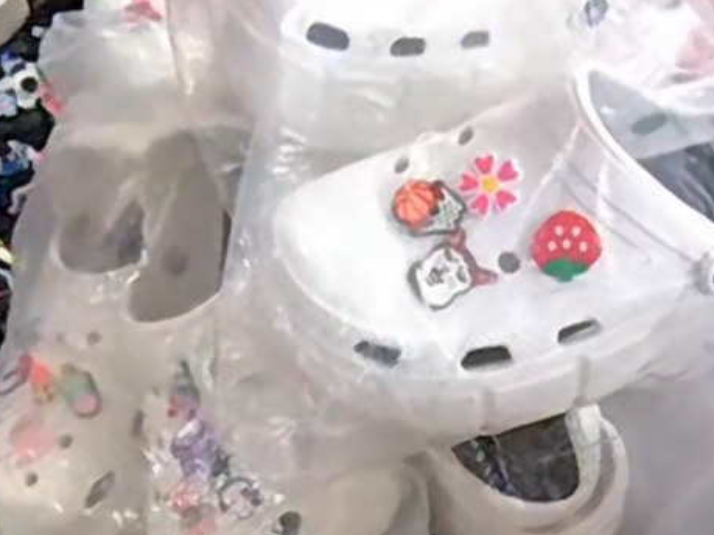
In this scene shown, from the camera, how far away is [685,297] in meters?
0.38

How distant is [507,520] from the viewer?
468 millimetres

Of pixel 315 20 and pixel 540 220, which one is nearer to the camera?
pixel 540 220

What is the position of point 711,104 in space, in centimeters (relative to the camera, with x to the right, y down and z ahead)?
(14.3, -6.6, 38.6)

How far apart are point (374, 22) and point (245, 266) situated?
0.421 feet

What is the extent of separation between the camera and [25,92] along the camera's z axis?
28.06 inches

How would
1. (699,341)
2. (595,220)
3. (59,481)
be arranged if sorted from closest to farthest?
1. (595,220)
2. (699,341)
3. (59,481)

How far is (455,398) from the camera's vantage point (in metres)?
0.38

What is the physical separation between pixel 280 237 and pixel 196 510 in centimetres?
14.8

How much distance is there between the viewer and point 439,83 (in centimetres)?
44.8

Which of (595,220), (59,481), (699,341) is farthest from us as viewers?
(59,481)

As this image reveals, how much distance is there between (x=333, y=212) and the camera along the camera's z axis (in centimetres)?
38.7

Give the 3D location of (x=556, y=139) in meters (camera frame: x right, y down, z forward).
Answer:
(0.074, -0.048, 0.360)

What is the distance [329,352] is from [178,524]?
138 mm

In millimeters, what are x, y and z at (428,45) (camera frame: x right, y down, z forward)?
(32, -99, 440)

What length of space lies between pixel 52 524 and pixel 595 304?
0.945ft

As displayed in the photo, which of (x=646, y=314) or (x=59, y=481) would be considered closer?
(x=646, y=314)

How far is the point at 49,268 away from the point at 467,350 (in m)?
0.26

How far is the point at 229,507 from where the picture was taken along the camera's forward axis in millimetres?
449

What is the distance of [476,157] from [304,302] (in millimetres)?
86

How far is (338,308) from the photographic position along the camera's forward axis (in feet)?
1.21

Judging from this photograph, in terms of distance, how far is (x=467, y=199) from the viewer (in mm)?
373
